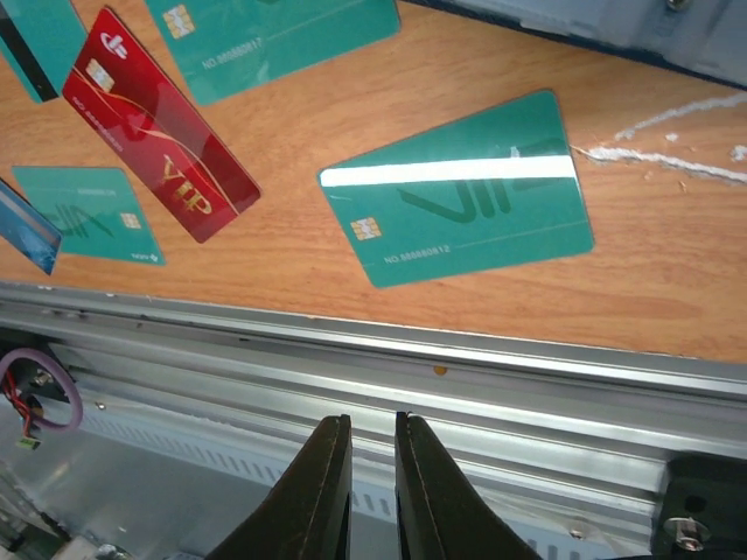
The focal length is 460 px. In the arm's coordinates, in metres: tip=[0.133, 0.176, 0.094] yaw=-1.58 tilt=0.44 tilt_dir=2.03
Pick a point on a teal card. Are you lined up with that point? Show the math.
Teal card: pixel (479, 193)
Spot straight below the gripper: (471, 235)
Offset right in the image ~ 0.001 m
Offset up in the image ~ 0.016 m
Image right, in the arm's axes = (cos(yaw), sin(yaw)) = (cos(-1.58), sin(-1.58)) = (-0.009, -1.000)
Image up, in the arm's axes = (-sin(yaw), cos(yaw)) = (1.000, -0.009)
Move = offset right * image right + offset up * image up = 0.001 * (-0.009, -1.000) + 0.016 * (1.000, -0.009) = (0.016, -0.001) m
Target = tip + move = (0.133, 0.176) + (0.016, -0.001) = (0.149, 0.175) m
Distance to move = sqrt(0.016**2 + (-0.001)**2) = 0.016 m
Lined up (within 0.02 m)? 0.016 < 0.02, so yes
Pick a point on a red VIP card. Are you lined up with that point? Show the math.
Red VIP card: pixel (118, 88)
Spot straight below the gripper: (471, 235)
Offset right in the image ~ -0.145 m
Offset up in the image ~ 0.037 m
Image right, in the arm's axes = (cos(yaw), sin(yaw)) = (cos(-1.58), sin(-1.58)) = (-0.009, -1.000)
Image up, in the arm's axes = (-sin(yaw), cos(yaw)) = (1.000, -0.009)
Move = offset right * image right + offset up * image up = -0.145 * (-0.009, -1.000) + 0.037 * (1.000, -0.009) = (0.038, 0.145) m
Target = tip + move = (0.133, 0.176) + (0.038, 0.145) = (0.171, 0.321) m
Distance to move = sqrt(0.038**2 + 0.145**2) = 0.150 m
Lined up (within 0.02 m)? 0.150 >= 0.02, so no
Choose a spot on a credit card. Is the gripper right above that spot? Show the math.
Credit card: pixel (229, 46)
Spot straight below the gripper: (471, 235)
Offset right in the image ~ -0.088 m
Offset up in the image ~ 0.055 m
Image right, in the arm's axes = (cos(yaw), sin(yaw)) = (cos(-1.58), sin(-1.58)) = (-0.009, -1.000)
Image up, in the arm's axes = (-sin(yaw), cos(yaw)) = (1.000, -0.009)
Move = offset right * image right + offset up * image up = -0.088 * (-0.009, -1.000) + 0.055 * (1.000, -0.009) = (0.056, 0.088) m
Target = tip + move = (0.133, 0.176) + (0.056, 0.088) = (0.189, 0.264) m
Distance to move = sqrt(0.056**2 + 0.088**2) = 0.104 m
Lined up (within 0.02 m)? 0.104 >= 0.02, so no
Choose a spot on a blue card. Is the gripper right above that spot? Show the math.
Blue card: pixel (42, 34)
Spot straight below the gripper: (471, 235)
Offset right in the image ~ -0.176 m
Offset up in the image ~ 0.053 m
Image right, in the arm's axes = (cos(yaw), sin(yaw)) = (cos(-1.58), sin(-1.58)) = (-0.009, -1.000)
Image up, in the arm's axes = (-sin(yaw), cos(yaw)) = (1.000, -0.009)
Move = offset right * image right + offset up * image up = -0.176 * (-0.009, -1.000) + 0.053 * (1.000, -0.009) = (0.055, 0.176) m
Target = tip + move = (0.133, 0.176) + (0.055, 0.176) = (0.188, 0.352) m
Distance to move = sqrt(0.055**2 + 0.176**2) = 0.184 m
Lined up (within 0.02 m)? 0.184 >= 0.02, so no
